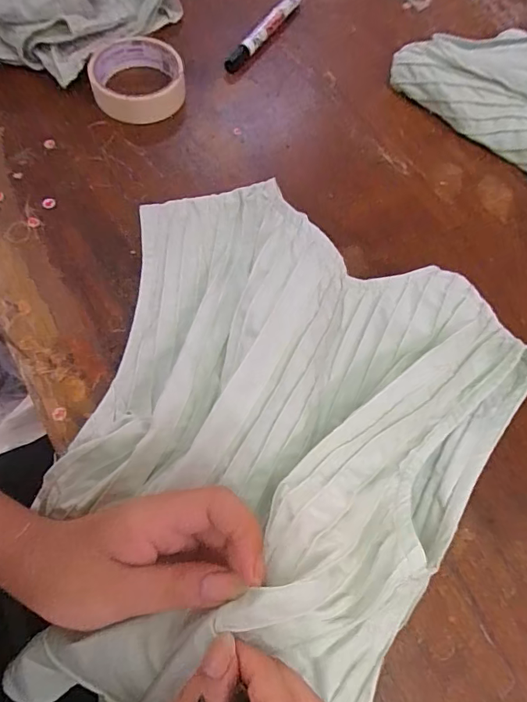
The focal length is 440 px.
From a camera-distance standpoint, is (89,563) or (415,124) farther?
(415,124)

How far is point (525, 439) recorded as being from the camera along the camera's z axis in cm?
32.5

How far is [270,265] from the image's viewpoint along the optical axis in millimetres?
331

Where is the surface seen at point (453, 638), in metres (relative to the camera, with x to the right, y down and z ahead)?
(0.120, 0.185, 0.268)

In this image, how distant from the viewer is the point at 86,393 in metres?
0.32

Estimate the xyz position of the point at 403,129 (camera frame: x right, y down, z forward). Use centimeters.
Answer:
(13.8, -21.7, 46.6)

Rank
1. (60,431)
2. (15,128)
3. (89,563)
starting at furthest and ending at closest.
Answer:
(15,128)
(60,431)
(89,563)

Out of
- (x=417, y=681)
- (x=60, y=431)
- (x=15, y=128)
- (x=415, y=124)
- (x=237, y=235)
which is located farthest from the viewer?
(x=415, y=124)

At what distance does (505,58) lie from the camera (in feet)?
1.50

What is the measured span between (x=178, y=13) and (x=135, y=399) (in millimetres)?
450

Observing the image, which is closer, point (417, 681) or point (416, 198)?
point (417, 681)

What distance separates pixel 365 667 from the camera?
21.7 cm

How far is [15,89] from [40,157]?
88mm

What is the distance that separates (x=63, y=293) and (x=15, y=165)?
0.493 feet

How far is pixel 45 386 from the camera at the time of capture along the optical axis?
1.045 feet

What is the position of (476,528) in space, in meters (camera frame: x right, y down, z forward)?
(0.146, 0.125, 0.299)

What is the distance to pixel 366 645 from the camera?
0.718 ft

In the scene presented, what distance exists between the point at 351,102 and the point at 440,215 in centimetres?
16.6

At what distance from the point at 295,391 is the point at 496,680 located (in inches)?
8.56

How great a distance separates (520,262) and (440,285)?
4.25 inches

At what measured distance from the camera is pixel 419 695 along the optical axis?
25.3cm

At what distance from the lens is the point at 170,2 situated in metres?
0.51
